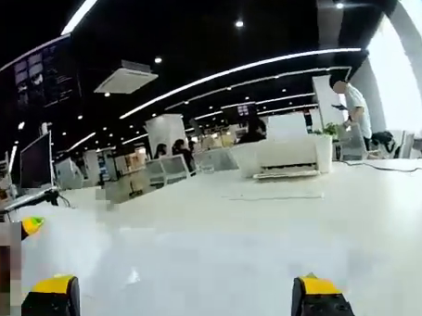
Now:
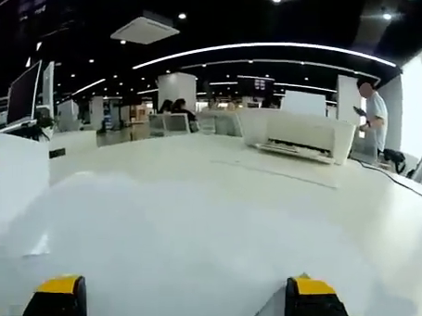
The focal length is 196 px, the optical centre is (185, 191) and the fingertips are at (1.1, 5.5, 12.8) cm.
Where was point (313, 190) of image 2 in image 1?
[308, 205]
